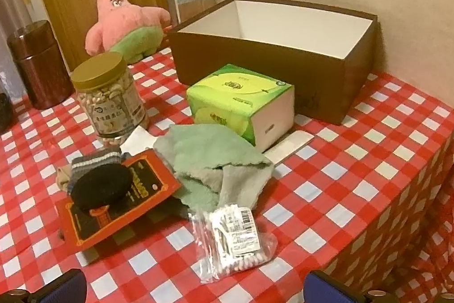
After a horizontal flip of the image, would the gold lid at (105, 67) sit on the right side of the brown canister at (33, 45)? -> no
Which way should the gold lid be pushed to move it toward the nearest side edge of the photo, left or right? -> left
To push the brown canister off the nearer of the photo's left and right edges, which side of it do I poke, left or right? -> right
